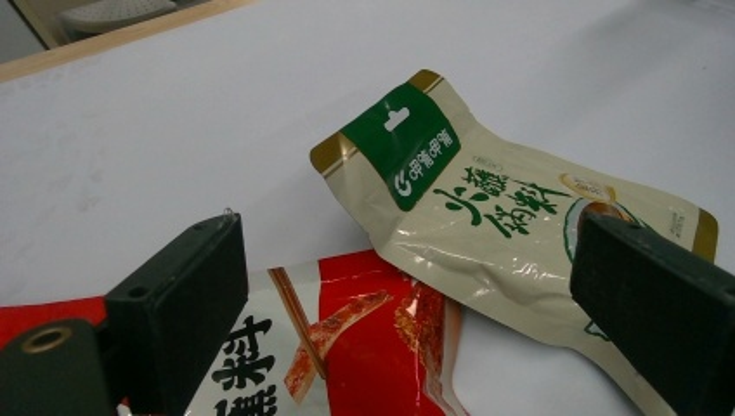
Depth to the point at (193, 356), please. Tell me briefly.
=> Its depth is about 0.072 m.
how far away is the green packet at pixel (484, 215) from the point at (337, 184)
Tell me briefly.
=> My estimate is 0.074 m.
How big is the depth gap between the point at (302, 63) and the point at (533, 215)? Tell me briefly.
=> About 0.126 m.
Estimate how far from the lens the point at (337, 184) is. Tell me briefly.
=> The camera is 0.150 m from the point at (337, 184).
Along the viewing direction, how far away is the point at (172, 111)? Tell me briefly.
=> About 0.270 m from the camera.
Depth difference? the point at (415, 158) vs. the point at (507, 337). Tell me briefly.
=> 0.033 m behind.
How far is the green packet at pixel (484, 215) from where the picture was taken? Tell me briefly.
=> I'd say 0.178 m.
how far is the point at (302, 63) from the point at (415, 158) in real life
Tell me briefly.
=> That's roughly 0.163 m.
